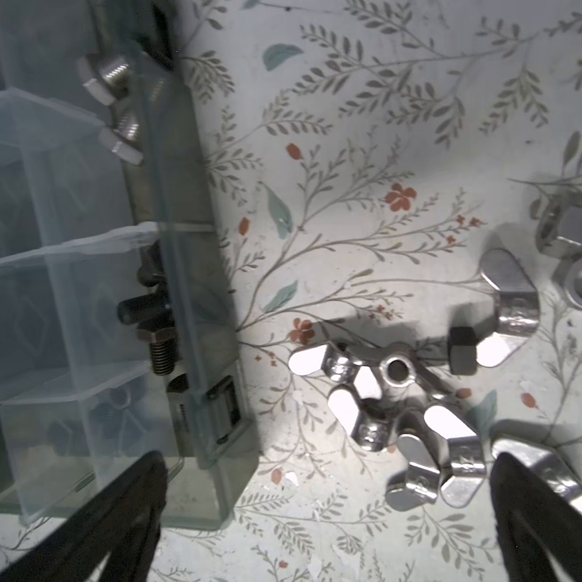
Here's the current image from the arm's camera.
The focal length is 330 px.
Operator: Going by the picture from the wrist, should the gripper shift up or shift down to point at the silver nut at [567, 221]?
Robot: Up
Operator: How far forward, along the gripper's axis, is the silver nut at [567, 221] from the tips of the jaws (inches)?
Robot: 2.6in
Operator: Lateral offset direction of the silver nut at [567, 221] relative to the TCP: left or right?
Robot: Right
